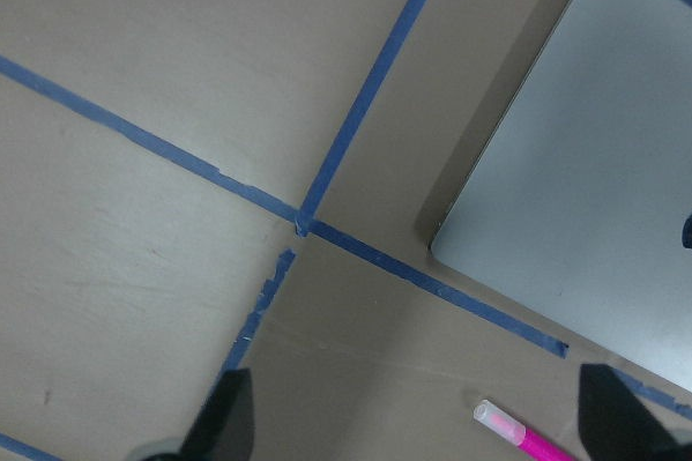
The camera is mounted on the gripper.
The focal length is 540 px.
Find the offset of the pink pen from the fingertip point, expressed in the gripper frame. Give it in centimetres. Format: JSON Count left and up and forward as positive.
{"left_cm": -6.8, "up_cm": -12.6, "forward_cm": 20.3}
